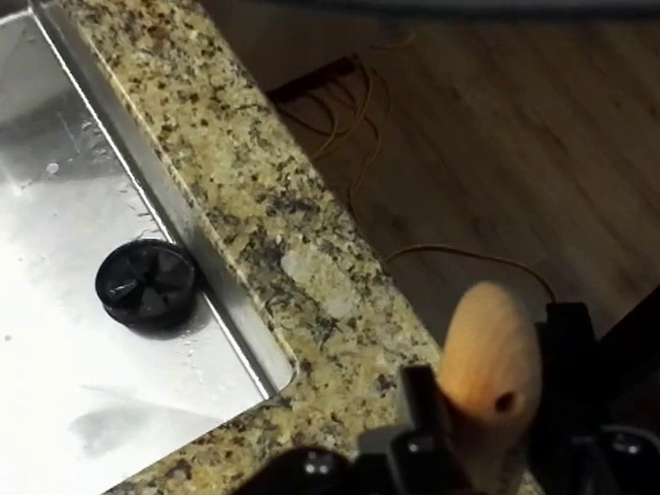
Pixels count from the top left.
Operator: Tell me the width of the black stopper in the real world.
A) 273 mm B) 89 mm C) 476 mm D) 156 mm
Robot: B) 89 mm
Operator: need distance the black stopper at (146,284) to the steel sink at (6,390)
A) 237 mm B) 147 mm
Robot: B) 147 mm
